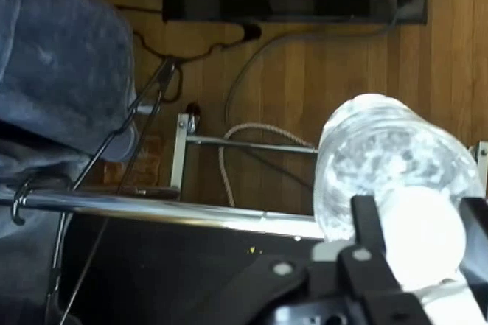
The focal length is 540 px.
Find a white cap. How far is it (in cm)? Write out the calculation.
Pixel: (421, 223)
Opposite edges: (416, 186), (432, 285)
Size in pixels = sqrt((432 - 416)^2 + (285 - 186)^2) = 100 px
Real size: about 3.2 cm
Depth = focal length * real size / size in pixels = 540 * 3.2 / 100 = 17.3 cm
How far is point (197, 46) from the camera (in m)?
1.364
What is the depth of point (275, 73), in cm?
138.2
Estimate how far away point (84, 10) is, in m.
0.584
